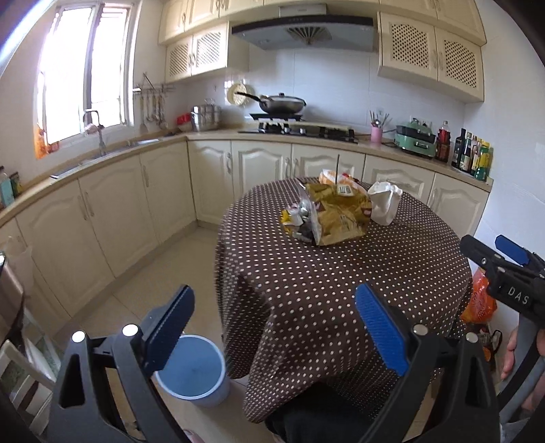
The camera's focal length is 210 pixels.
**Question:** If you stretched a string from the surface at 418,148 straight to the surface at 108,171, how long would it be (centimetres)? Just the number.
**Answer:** 171.9

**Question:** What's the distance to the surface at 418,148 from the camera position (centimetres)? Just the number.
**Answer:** 91.0

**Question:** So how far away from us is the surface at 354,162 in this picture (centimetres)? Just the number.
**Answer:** 101.1

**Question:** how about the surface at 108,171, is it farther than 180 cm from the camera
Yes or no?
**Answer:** no

